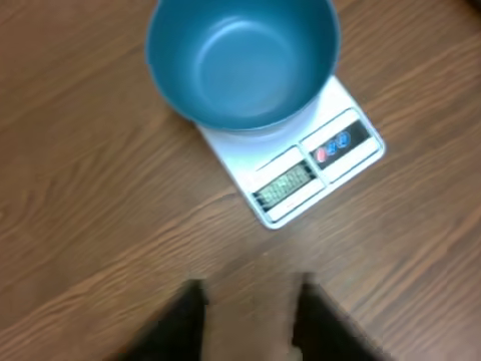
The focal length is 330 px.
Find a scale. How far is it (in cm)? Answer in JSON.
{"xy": [291, 160], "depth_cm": 34.5}
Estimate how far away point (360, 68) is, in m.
0.380
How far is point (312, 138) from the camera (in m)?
0.347
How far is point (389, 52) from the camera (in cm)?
38.2
